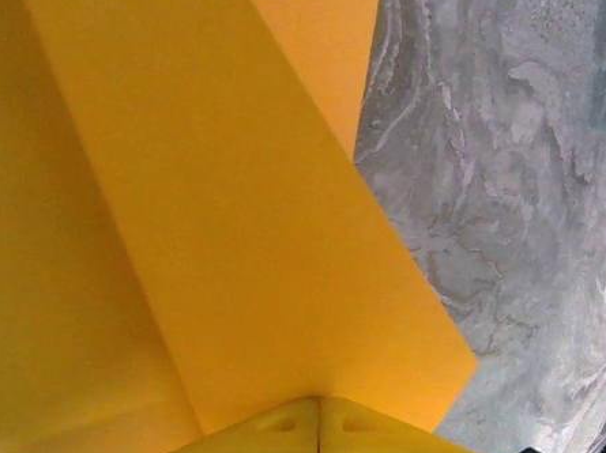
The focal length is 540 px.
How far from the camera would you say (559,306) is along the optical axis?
0.289 meters

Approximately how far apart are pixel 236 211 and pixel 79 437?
49mm

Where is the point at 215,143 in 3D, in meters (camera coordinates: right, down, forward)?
(-0.012, -0.011, 0.072)

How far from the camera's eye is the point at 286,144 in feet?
0.235

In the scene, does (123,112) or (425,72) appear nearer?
(123,112)

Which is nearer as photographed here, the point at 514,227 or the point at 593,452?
the point at 514,227

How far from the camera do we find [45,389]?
8.2cm

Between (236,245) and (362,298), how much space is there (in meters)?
0.023

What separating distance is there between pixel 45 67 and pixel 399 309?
0.220 feet

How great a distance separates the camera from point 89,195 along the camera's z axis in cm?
7.7

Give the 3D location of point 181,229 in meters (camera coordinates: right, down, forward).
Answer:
(-0.018, 0.000, 0.079)

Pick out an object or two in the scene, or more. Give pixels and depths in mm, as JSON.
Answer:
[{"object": "paper", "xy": [206, 173], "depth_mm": 74}]

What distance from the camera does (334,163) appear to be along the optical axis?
0.073 metres

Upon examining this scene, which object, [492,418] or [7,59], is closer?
[7,59]

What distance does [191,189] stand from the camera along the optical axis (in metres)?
0.076

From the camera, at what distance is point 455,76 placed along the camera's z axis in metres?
0.142

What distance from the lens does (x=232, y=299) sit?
0.275ft

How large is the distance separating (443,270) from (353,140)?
0.073 m
